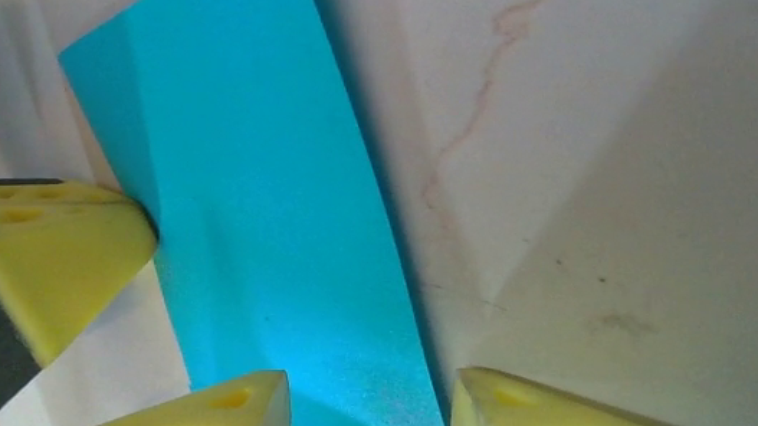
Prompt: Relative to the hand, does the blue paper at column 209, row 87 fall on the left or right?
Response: left

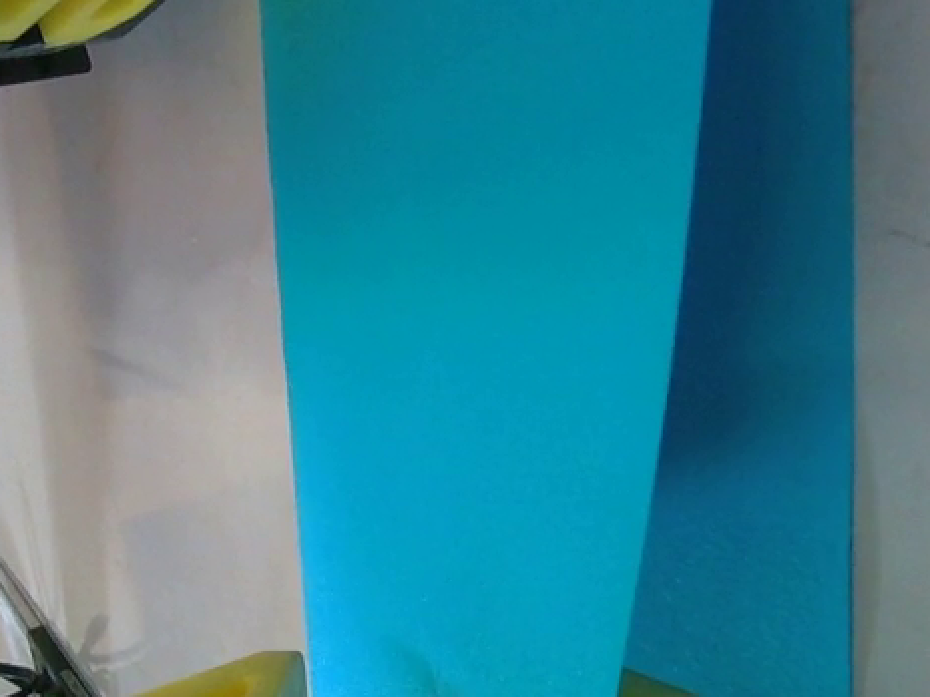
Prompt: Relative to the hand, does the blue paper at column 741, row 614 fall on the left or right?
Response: right

